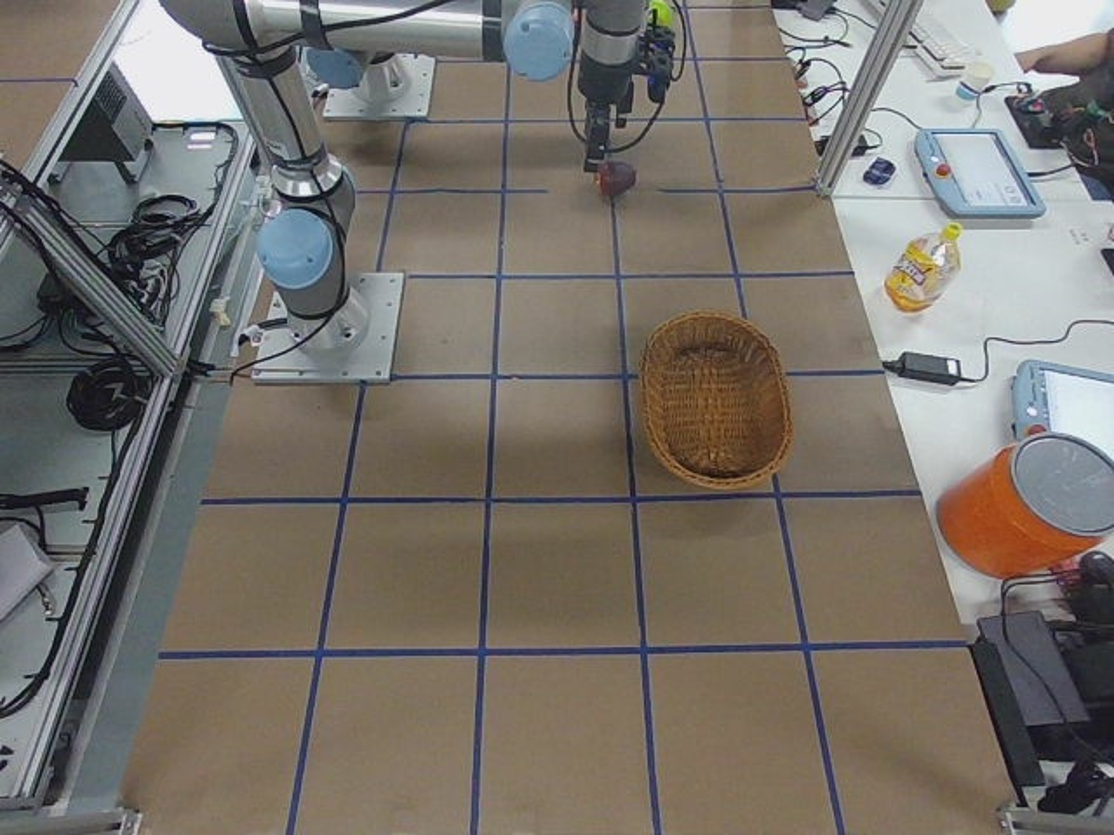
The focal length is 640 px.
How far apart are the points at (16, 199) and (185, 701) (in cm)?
119.1
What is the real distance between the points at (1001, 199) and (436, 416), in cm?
136.0
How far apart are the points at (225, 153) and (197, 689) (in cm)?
218.4
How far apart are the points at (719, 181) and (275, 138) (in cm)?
91.5
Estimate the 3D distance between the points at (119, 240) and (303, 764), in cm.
202.9
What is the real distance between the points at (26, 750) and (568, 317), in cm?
157.5
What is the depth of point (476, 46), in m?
0.728
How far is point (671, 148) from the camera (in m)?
1.491
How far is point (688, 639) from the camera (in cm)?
95.1
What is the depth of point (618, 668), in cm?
93.2
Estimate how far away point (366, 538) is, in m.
1.032
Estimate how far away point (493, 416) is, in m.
1.138
